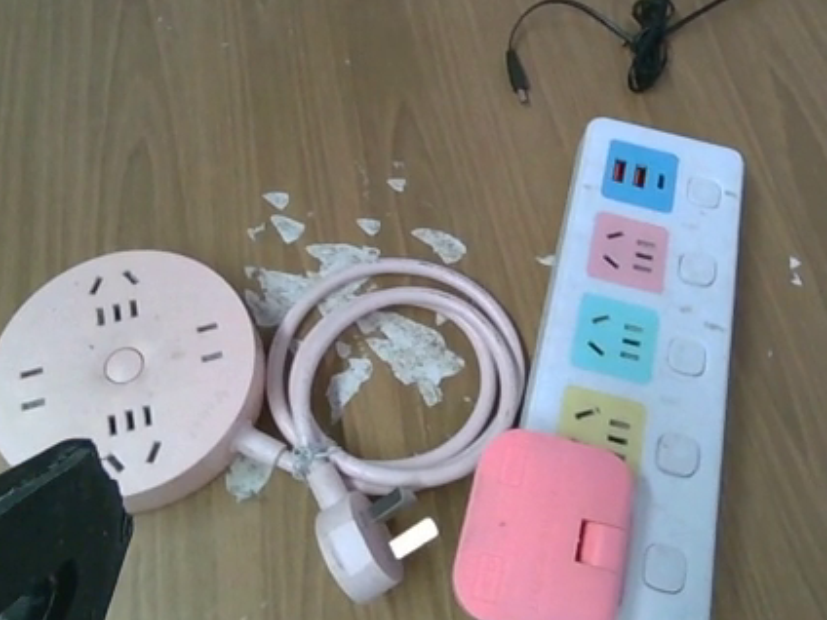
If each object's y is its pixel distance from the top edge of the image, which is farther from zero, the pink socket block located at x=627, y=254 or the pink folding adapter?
the pink folding adapter
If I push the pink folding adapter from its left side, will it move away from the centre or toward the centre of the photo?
away from the centre
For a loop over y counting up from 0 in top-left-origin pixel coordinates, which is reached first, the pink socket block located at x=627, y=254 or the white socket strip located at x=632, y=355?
the pink socket block
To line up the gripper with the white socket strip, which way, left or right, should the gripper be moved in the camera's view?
right
